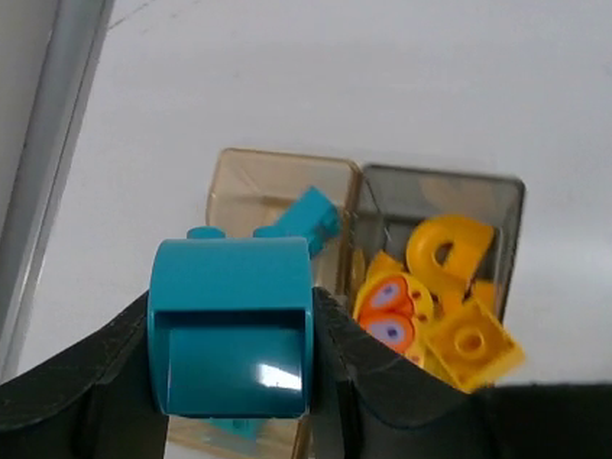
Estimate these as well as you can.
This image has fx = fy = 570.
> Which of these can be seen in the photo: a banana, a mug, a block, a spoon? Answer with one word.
Block
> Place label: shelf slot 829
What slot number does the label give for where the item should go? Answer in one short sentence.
The item should go in slot 829.
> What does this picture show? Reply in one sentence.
A dark gripper holds a shiny teal block above two small open boxes on a pale surface, one with teal pieces in it and the other with yellow and orange pieces.
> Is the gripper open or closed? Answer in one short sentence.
It is closed around an object.
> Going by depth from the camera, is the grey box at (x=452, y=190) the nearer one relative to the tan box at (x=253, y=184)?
Yes.
